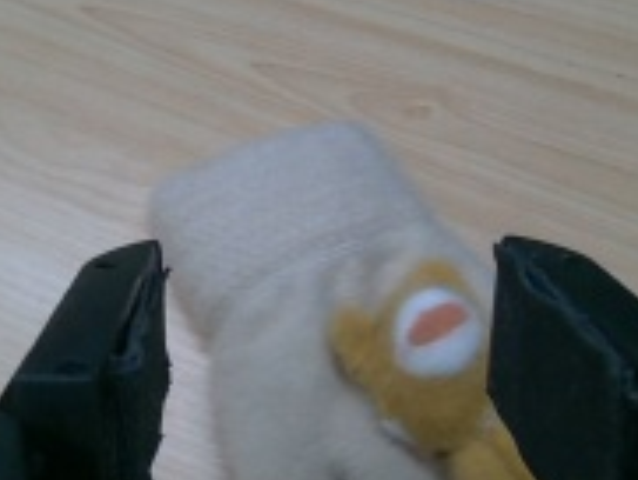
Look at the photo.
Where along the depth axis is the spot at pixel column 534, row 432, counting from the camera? Approx. 3.6 inches.
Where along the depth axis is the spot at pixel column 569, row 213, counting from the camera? Approx. 9.5 inches.
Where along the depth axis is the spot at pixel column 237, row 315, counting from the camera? Approx. 7.9 inches.
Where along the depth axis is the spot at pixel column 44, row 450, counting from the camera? Approx. 2.8 inches.
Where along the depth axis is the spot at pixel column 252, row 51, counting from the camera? Approx. 11.1 inches.
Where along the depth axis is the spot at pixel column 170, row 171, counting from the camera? Approx. 9.6 inches.
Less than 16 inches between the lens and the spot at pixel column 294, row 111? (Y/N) Y.
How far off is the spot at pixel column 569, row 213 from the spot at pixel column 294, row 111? Approx. 3.7 inches.
